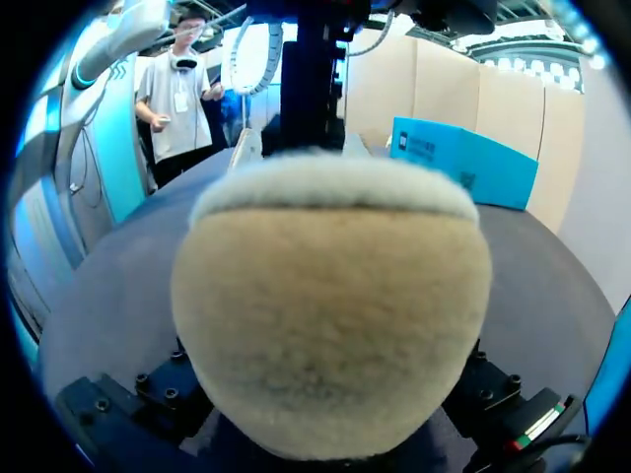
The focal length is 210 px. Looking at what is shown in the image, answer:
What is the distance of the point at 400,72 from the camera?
1.364 m

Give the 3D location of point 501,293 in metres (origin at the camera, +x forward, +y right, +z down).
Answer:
(0.154, 0.176, 0.052)

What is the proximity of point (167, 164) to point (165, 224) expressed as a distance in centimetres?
96.9

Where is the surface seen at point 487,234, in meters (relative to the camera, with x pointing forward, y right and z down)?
(0.250, 0.241, -0.013)

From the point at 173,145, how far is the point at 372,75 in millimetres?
1698

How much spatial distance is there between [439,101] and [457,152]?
6.332 ft

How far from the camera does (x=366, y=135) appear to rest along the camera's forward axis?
176.4cm

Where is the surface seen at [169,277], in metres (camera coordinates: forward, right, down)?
(0.159, -0.159, 0.035)

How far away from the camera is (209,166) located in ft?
1.700

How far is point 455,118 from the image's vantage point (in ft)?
5.182

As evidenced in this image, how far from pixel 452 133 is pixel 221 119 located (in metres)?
2.138

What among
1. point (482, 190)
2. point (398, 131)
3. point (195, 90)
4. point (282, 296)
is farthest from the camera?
point (195, 90)

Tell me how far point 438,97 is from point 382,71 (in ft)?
2.016

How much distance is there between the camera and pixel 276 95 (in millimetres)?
1547

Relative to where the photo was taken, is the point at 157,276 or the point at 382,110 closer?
the point at 157,276

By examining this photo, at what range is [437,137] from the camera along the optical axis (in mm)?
344

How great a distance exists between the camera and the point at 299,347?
39 millimetres

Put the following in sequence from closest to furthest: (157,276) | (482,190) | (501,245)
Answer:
(157,276), (501,245), (482,190)

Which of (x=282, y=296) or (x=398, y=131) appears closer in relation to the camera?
(x=282, y=296)

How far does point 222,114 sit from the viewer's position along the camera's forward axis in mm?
1607

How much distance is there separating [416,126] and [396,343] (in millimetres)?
531

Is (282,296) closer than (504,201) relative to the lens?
Yes

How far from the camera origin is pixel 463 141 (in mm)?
276
